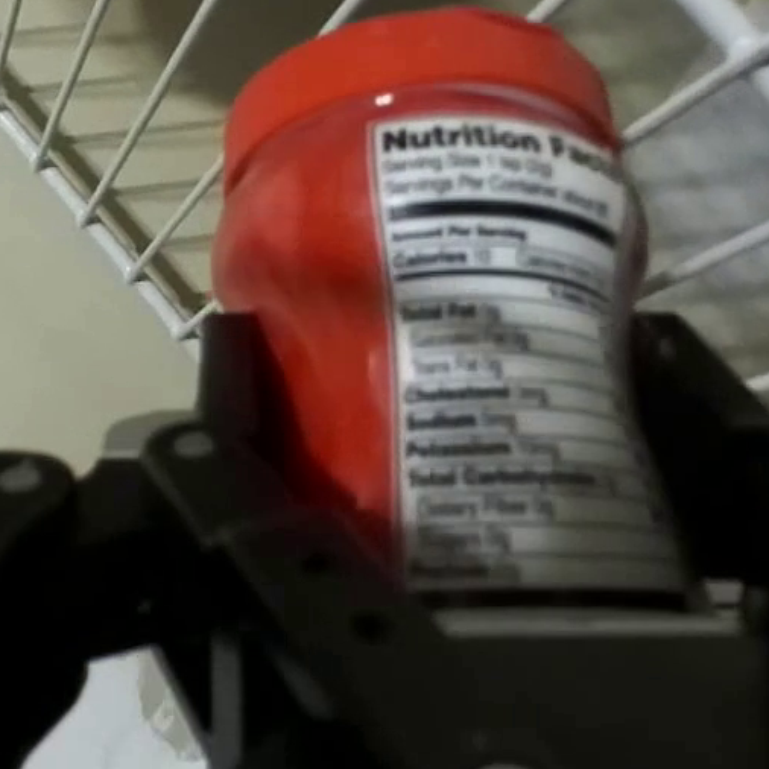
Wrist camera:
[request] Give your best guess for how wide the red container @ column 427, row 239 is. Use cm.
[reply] 4.9 cm
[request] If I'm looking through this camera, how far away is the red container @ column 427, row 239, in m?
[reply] 0.140 m
